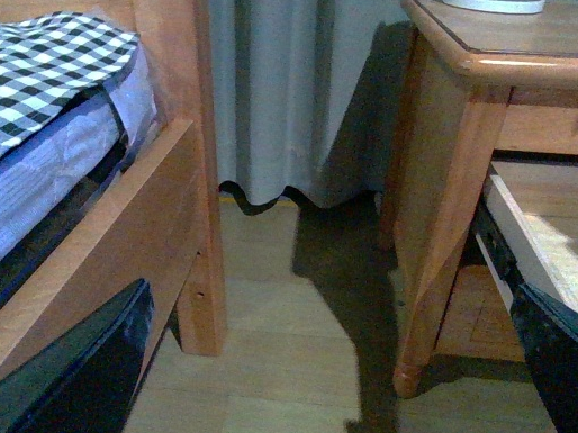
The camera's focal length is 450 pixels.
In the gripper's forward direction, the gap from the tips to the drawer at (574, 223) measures 29 cm.
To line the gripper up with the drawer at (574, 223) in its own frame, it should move 27 cm to the right and 17 cm down.
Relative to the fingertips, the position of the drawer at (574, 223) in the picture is higher.
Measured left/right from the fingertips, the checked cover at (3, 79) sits 19 cm to the left.
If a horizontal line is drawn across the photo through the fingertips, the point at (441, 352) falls below it.
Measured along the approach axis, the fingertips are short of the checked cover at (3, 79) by 20 cm.
